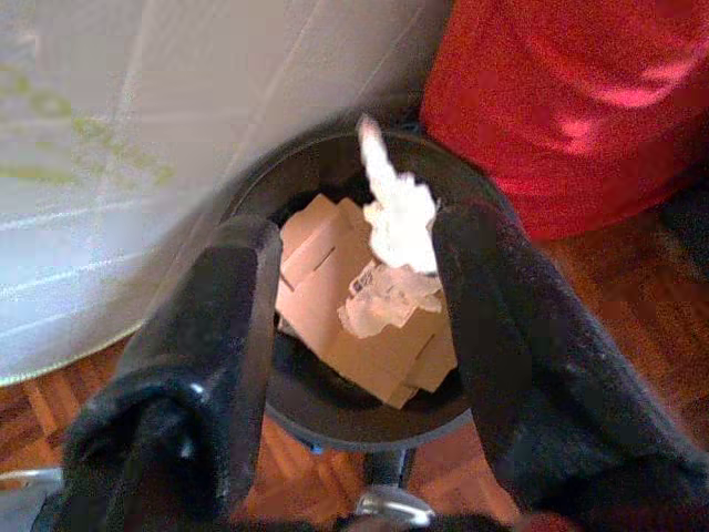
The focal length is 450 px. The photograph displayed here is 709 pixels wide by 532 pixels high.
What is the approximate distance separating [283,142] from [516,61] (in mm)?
216

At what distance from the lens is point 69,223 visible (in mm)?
322

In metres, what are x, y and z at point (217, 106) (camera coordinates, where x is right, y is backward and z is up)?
(-0.089, -0.298, 0.103)

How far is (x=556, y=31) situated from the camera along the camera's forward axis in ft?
0.67

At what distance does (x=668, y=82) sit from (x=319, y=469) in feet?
1.95

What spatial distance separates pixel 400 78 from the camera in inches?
16.01

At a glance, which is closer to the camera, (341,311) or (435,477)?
(341,311)

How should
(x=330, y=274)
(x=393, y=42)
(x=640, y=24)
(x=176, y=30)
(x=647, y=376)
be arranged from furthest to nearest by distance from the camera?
1. (x=647, y=376)
2. (x=330, y=274)
3. (x=393, y=42)
4. (x=176, y=30)
5. (x=640, y=24)

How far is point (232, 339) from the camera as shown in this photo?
6.1cm

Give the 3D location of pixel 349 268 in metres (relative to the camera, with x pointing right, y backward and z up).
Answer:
(-0.002, -0.521, -0.010)

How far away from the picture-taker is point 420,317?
0.50 meters

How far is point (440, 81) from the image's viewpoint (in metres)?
0.33

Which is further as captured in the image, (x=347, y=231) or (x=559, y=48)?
(x=347, y=231)

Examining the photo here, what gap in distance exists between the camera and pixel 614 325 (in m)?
0.64

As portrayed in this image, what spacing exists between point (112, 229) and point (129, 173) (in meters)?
0.08

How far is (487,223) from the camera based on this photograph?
0.08 meters

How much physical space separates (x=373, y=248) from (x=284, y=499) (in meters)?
0.40

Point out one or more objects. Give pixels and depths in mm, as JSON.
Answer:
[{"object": "round black waste bin", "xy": [331, 410], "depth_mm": 450}]
